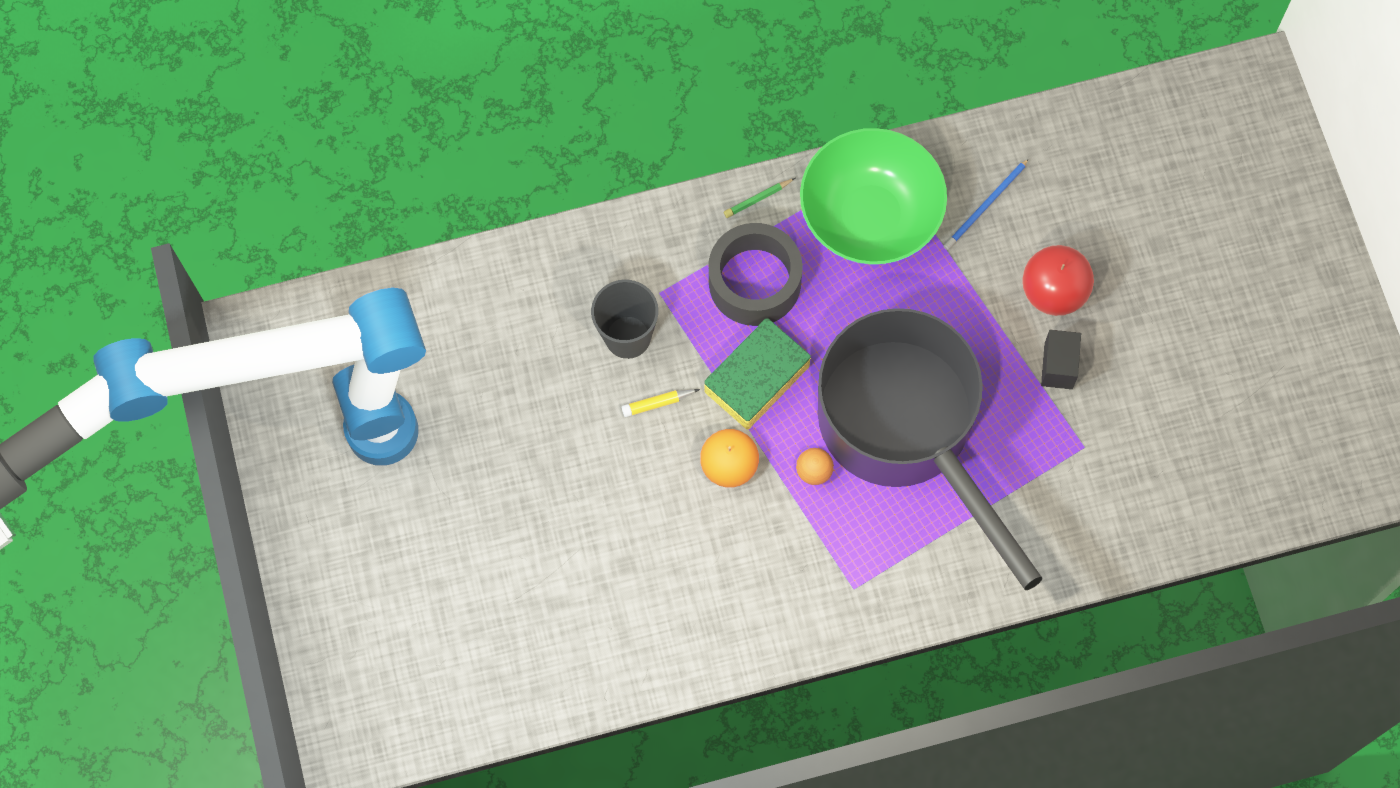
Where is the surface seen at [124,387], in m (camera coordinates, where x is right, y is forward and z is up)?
(-0.566, 2.387, 0.006)

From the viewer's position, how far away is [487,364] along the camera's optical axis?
2.630 m

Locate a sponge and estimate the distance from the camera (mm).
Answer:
[757,373], 2584 mm

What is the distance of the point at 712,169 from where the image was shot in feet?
12.076

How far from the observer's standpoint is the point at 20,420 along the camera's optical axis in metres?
3.571

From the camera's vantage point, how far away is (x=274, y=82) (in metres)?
3.735

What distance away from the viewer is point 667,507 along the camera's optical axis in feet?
8.457

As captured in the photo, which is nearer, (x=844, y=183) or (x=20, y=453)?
(x=20, y=453)

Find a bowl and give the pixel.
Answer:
(873, 196)

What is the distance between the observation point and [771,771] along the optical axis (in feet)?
7.141

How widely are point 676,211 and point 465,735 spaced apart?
621 mm

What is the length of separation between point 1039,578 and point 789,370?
14.13 inches

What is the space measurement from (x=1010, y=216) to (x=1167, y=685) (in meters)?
0.657

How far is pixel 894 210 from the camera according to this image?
267.4 cm

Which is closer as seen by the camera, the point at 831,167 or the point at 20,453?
the point at 20,453

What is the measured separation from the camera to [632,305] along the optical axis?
261.6 centimetres

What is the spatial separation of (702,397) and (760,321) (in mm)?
104

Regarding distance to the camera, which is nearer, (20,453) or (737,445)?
(20,453)

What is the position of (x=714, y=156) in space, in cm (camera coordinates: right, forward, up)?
(2.2, 368.7, 36.1)
